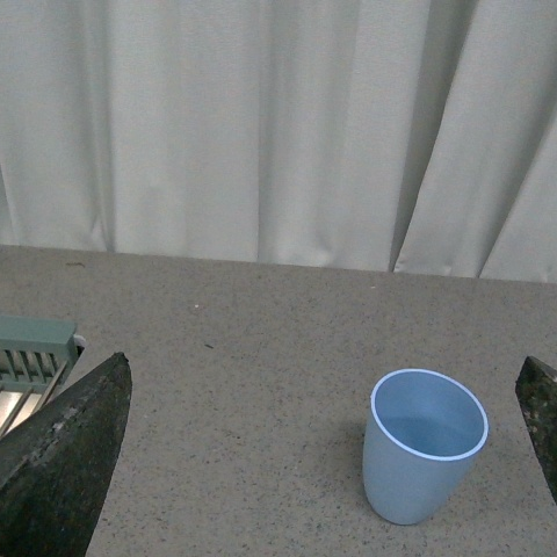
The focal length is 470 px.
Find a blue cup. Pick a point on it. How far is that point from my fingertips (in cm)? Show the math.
Where the fingertips would meet: at (318, 383), depth ≈ 10.2 cm
Blue cup: at (426, 426), depth ≈ 36.4 cm
Forward = object depth - fingertip depth = 36.4 - 10.2 = 26.2 cm
Right of the fingertips ≈ 10.8 cm
Down from the fingertips ≈ 8.9 cm
Total distance = sqrt(forward^2 + right^2 + down^2) = sqrt(26.2^2 + 10.8^2 + 8.9^2) = 29.7 cm
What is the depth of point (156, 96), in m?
0.545
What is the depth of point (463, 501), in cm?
37.5
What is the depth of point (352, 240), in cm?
63.1
